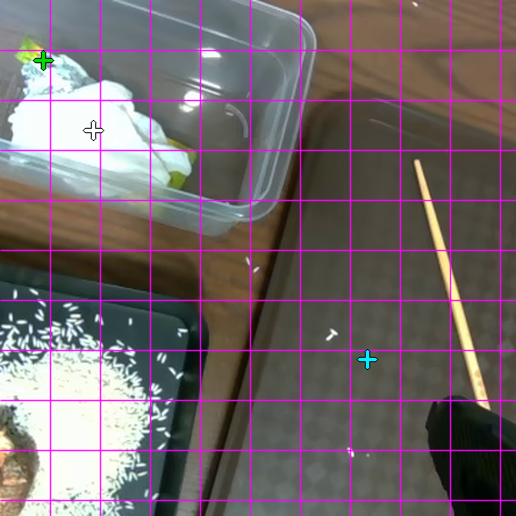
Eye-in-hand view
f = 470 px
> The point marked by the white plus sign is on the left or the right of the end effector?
Left.
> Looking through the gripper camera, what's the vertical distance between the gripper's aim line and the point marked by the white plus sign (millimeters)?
15 millimeters up.
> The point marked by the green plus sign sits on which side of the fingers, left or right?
Left.
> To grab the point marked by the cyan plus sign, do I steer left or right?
Right.
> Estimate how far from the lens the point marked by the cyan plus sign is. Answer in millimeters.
Approx. 345 millimeters.
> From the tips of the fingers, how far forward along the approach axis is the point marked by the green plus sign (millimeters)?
Approx. 252 millimeters.
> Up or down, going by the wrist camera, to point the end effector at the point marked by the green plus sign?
Up.
